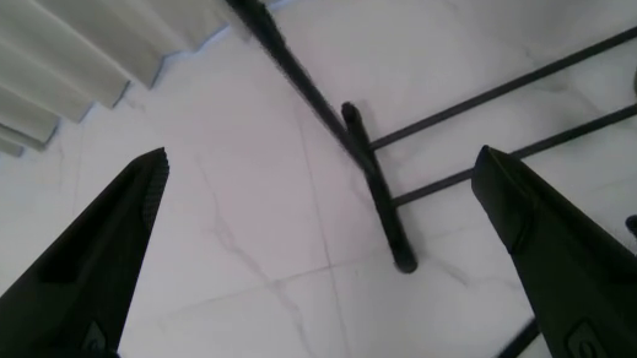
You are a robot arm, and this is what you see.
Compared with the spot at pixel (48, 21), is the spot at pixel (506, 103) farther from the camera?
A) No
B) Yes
A
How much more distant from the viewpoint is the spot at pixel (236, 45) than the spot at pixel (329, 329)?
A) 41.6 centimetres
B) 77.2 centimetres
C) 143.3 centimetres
A
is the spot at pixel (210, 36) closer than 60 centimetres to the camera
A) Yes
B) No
B
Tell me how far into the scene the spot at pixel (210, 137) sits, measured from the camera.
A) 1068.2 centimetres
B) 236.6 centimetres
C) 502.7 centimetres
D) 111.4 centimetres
D
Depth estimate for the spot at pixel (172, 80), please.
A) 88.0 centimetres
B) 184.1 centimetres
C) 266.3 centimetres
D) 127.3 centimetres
D
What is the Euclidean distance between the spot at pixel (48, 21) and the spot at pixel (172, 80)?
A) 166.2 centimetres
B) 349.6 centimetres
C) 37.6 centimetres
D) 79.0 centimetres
C
